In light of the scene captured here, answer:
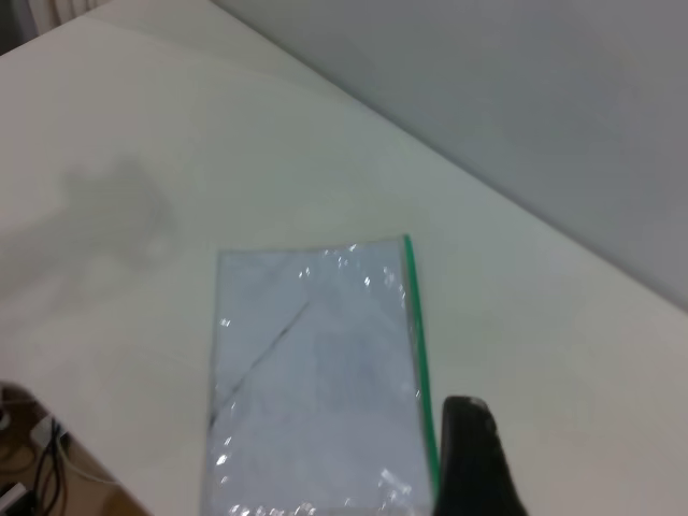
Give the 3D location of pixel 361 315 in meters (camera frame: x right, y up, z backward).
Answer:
(0.027, -0.060, -0.750)

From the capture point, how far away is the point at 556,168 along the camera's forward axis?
2.510ft

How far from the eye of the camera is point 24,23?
108.0cm

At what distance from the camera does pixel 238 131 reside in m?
0.900

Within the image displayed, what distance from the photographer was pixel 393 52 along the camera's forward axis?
2.708 feet

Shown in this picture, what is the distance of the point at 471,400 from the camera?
70.3 cm

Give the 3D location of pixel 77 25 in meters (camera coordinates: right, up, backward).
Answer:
(-0.395, 0.362, -1.002)

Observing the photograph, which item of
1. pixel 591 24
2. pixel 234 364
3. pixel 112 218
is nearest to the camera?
pixel 591 24

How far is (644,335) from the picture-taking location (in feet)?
2.496

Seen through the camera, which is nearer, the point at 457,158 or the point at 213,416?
the point at 213,416

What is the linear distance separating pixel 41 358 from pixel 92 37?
1.735 ft

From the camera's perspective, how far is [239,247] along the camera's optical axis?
793 mm

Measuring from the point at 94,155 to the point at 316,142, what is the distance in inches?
11.53

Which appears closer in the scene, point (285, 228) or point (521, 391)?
point (521, 391)

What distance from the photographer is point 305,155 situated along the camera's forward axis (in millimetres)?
884

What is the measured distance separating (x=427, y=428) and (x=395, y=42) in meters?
0.464

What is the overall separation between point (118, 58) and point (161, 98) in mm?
106

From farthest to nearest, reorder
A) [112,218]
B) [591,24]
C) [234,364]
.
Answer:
[112,218]
[234,364]
[591,24]

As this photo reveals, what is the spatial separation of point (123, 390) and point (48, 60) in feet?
1.771

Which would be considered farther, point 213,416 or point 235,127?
point 235,127

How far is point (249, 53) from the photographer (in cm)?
99.0

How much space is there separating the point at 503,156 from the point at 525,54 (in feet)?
0.503

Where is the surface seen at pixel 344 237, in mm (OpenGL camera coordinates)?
(8, 33, -812)
